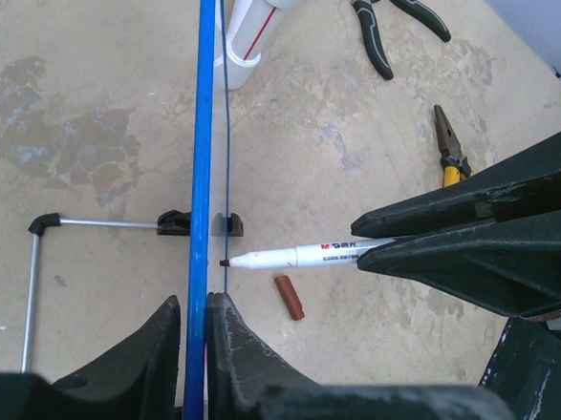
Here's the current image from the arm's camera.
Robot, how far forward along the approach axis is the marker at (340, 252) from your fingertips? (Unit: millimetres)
~28 mm
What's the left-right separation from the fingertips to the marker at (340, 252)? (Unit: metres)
right by 0.058 m
